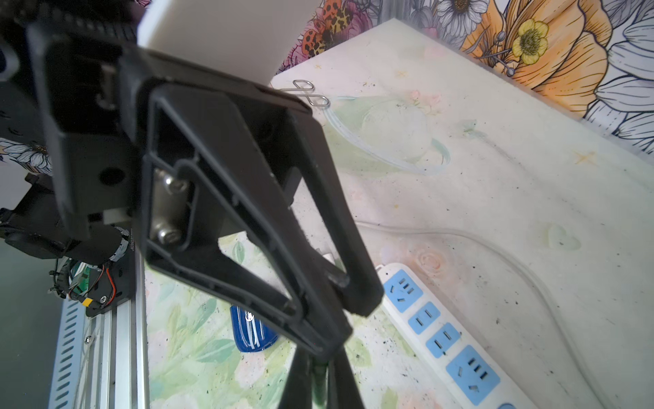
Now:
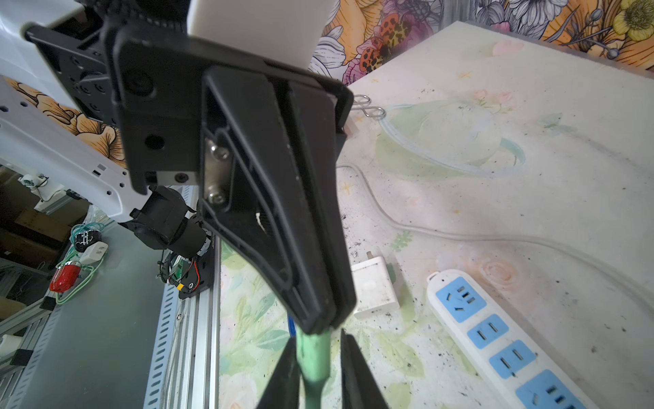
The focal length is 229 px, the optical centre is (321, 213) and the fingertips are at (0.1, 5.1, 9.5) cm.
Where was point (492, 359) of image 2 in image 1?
[428, 342]
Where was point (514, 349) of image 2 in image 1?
[445, 331]
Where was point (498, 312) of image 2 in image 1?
[432, 299]
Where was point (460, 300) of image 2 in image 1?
[402, 292]
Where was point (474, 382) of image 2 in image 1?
[412, 363]
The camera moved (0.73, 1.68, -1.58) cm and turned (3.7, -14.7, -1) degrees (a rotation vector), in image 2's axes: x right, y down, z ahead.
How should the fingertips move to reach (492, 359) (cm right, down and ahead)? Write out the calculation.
Match in image 1: (428, 342)
Lens distortion: small
Without the rotation = (428, 342) rotated by (-3.7, 14.7, 1) degrees = (516, 391)
Disparity in y = 391 - 359 = 32 px
Pixels from centre = 391 - 213 = 178 px
Depth = (focal length · move down - pixels from centre · move ahead) / disparity = (229 · 1.68 - 178 · (-1.58)) / 32 = (384.72 - (-281.24)) / 32 = 665.96 / 32 = 20.8 cm
Right of the camera ≈ 15.7 cm
Down from the camera ≈ 12.3 cm
From the fingertips = (right, down, depth) - fingertips = (15.7, 12.3, 20.8) - (0.1, 5.1, 9.5) = (15.6, 7.2, 11.3) cm
Would closing now pinch that exact spot? no
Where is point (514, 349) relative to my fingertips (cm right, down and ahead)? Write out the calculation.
Match in image 1: (445, 331)
Lens distortion: small
Without the rotation = (445, 331) rotated by (-3.7, 14.7, 1) degrees = (541, 381)
Disparity in y = 381 - 349 = 32 px
Pixels from centre = 381 - 213 = 168 px
Depth = (focal length · move down - pixels from centre · move ahead) / disparity = (229 · 1.68 - 168 · (-1.58)) / 32 = (384.72 - (-265.44)) / 32 = 650.16 / 32 = 20.3 cm
Right of the camera ≈ 17.3 cm
Down from the camera ≈ 11.2 cm
From the fingertips = (right, down, depth) - fingertips = (17.3, 11.2, 20.3) - (0.1, 5.1, 9.5) = (17.2, 6.1, 10.8) cm
Would closing now pinch that exact spot? no
